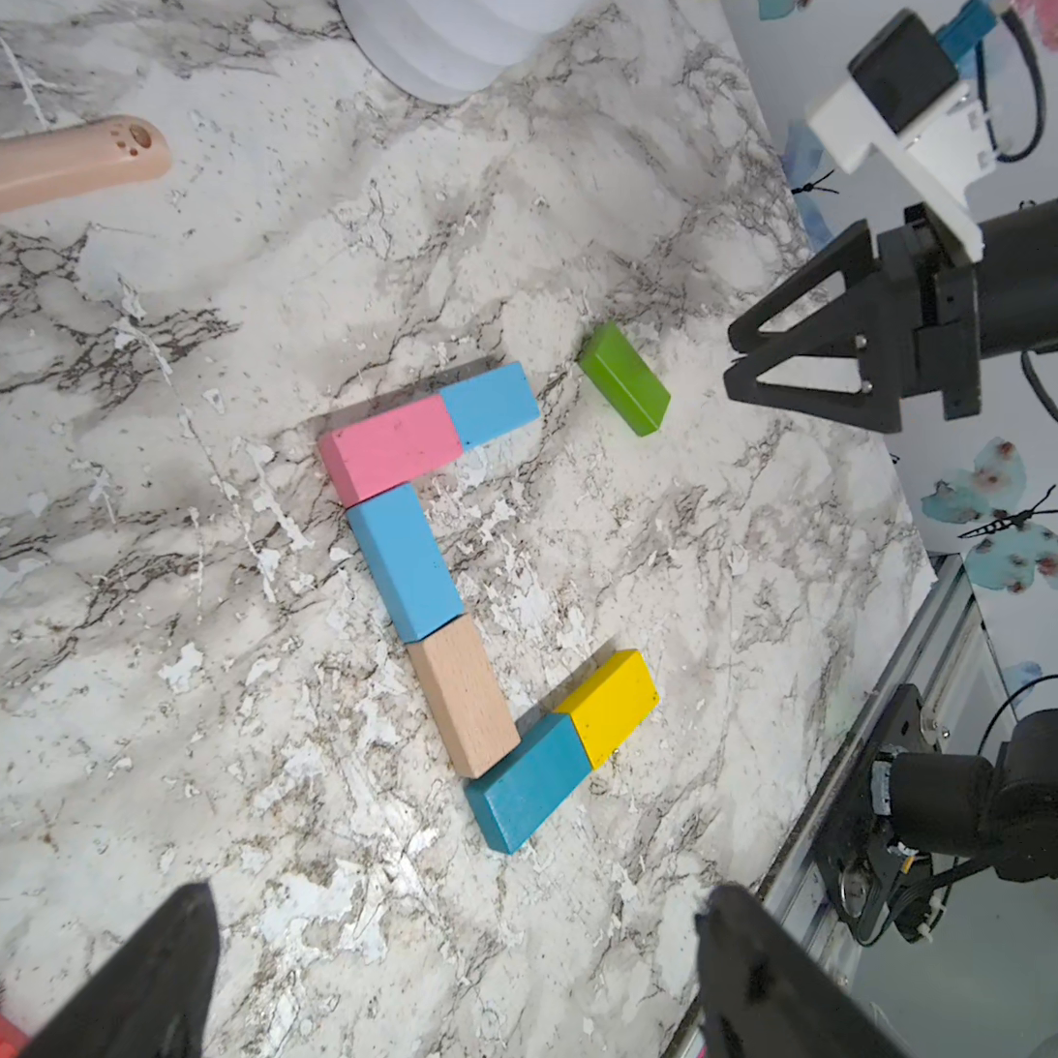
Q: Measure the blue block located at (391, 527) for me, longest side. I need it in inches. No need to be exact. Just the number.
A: 2
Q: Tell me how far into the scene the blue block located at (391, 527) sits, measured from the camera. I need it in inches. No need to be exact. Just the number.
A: 11
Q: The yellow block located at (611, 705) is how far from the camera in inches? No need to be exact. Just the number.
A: 13
